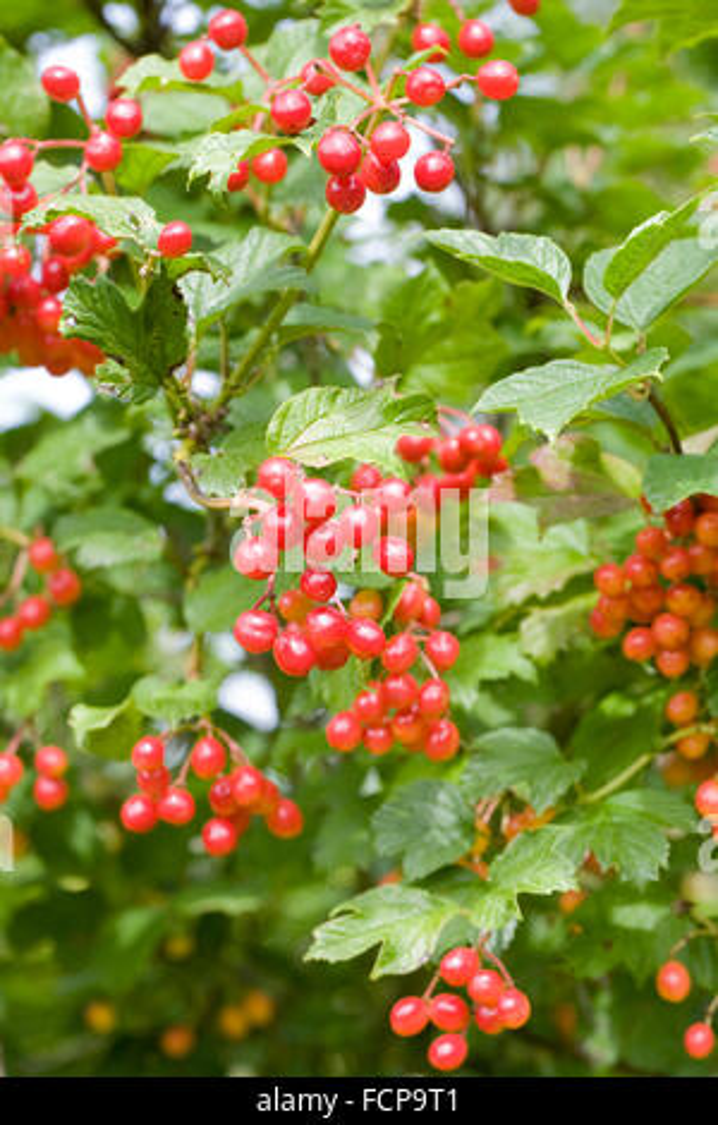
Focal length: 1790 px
Operator: the depth at the green leaf at pixel <566, 388>?
(1) 401 millimeters
(2) 120 millimeters
(3) 219 millimeters
(4) 66 millimeters
Robot: (1)
Operator: the depth at the berry bunch on stem at pixel <223, 791>?
(1) 879 millimeters
(2) 457 millimeters
Robot: (2)
Operator: the depth at pixel <123, 333>?
(1) 413 millimeters
(2) 256 millimeters
Robot: (1)
Operator: the depth at pixel <173, 326>?
(1) 240 millimeters
(2) 415 millimeters
(3) 717 millimeters
(4) 139 millimeters
Robot: (2)
Operator: the depth at pixel <690, 25>?
(1) 259 millimeters
(2) 490 millimeters
Robot: (2)
Operator: the depth at pixel <446, 321>?
(1) 503 millimeters
(2) 330 millimeters
Robot: (1)
Operator: how far is pixel <173, 326> from the green leaf at pixel <566, 388> in real life
(1) 140 millimeters
(2) 213 millimeters
(3) 92 millimeters
Robot: (3)
Operator: What's the distance between pixel <123, 333> and the berry bunch on stem at pixel <223, 791>?
(1) 121 millimeters
(2) 78 millimeters
(3) 33 millimeters
(4) 51 millimeters
Robot: (1)
